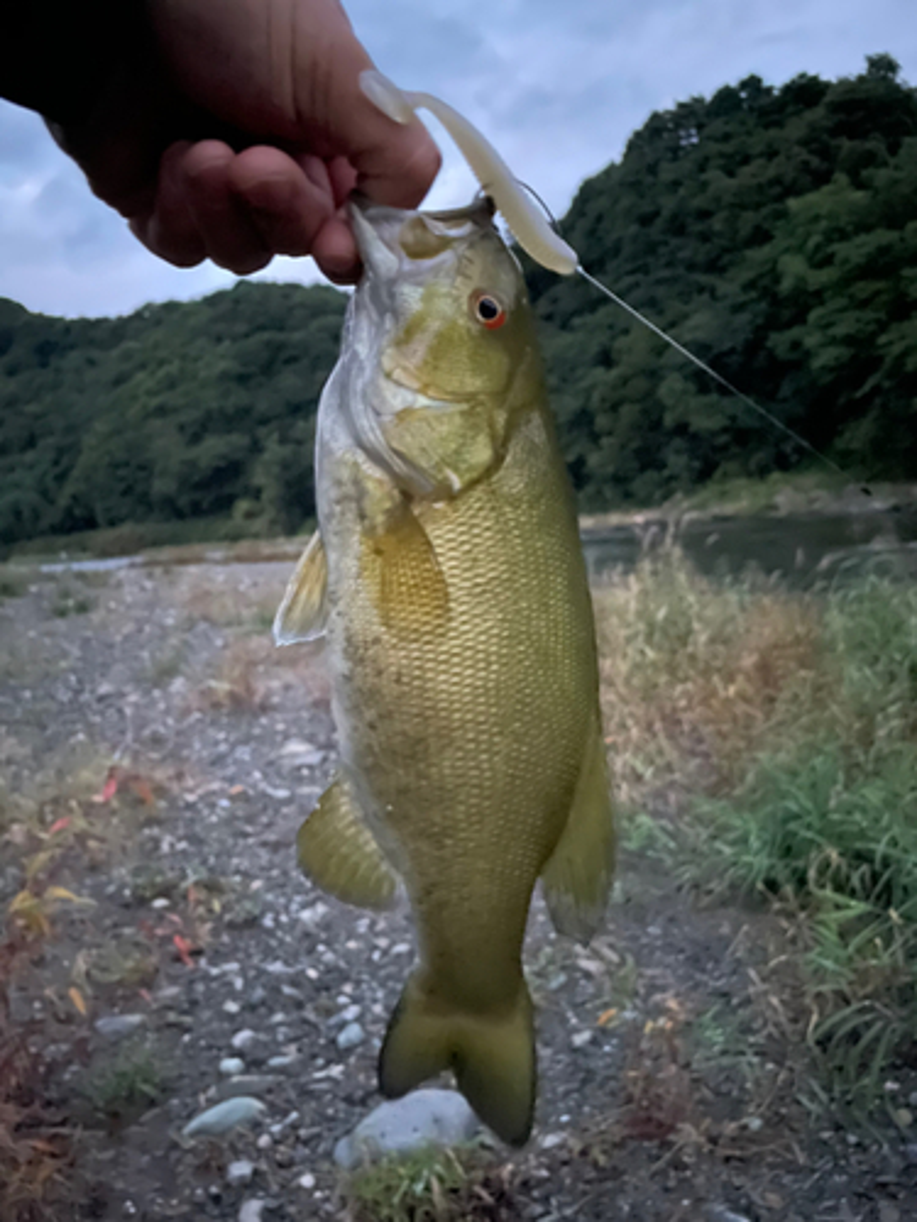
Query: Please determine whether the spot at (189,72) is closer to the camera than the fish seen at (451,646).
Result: no
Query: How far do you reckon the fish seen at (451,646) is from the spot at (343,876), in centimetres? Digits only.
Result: 11.3
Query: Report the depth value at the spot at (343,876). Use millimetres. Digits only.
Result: 597
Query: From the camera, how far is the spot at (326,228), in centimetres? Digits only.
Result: 62.6
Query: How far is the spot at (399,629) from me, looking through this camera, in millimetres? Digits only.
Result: 565
